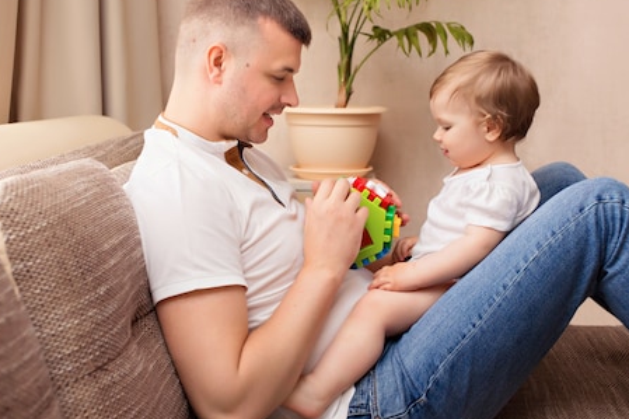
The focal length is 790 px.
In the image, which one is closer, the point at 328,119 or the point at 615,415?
the point at 615,415

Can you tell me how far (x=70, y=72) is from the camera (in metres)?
2.21

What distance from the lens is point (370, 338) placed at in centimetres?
127

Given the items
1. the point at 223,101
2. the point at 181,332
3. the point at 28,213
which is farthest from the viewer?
the point at 223,101

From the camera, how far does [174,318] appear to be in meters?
1.09

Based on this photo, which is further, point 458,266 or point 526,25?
point 526,25

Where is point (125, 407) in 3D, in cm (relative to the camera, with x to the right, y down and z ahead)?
(-22, 23, 94)

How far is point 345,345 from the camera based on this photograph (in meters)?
1.26

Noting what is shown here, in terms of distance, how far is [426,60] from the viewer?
2.79m

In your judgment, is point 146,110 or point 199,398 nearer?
point 199,398

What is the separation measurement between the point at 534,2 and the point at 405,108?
579 millimetres

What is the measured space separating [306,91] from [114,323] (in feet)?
6.67

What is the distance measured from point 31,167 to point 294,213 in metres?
0.44

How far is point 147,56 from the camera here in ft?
8.93

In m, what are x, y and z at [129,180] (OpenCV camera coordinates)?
(-0.29, -0.05, 1.22)

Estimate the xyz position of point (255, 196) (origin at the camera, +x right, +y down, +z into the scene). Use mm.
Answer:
(-96, -21, 1284)

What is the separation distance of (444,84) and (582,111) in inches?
52.6

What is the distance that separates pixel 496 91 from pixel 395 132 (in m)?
1.32

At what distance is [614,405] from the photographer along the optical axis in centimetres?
139

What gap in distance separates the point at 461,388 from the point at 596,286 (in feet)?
0.89

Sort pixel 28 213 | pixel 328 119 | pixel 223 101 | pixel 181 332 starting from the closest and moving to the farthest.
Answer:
pixel 28 213
pixel 181 332
pixel 223 101
pixel 328 119

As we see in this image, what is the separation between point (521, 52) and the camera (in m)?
2.76

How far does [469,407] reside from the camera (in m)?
1.22
